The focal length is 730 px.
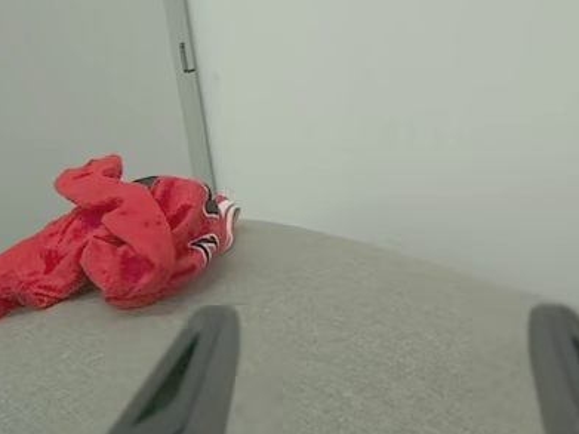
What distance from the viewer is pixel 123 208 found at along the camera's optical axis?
19.70 inches

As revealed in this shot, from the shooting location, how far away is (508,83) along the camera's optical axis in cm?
64.7

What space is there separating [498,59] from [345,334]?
343 millimetres

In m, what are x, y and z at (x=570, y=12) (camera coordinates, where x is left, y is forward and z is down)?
(-0.233, 0.589, -0.169)

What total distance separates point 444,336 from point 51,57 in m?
0.627

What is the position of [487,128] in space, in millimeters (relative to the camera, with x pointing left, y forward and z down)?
(-188, 674, -84)

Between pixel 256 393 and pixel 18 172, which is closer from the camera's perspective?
pixel 256 393

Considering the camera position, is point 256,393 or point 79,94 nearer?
point 256,393

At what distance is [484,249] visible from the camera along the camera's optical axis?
708mm

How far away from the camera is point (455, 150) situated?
71.0 centimetres

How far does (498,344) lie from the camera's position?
408 millimetres

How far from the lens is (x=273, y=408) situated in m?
0.360

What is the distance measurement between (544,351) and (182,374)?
48 millimetres

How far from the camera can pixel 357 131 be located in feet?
2.648

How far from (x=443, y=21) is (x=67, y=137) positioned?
0.467 metres

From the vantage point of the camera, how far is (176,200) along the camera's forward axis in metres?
0.506

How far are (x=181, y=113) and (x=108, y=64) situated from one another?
12.0 cm

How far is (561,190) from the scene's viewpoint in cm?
63.0

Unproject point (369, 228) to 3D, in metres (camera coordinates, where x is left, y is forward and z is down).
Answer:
(-0.094, 0.832, 0.014)

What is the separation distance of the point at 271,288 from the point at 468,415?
0.669 ft
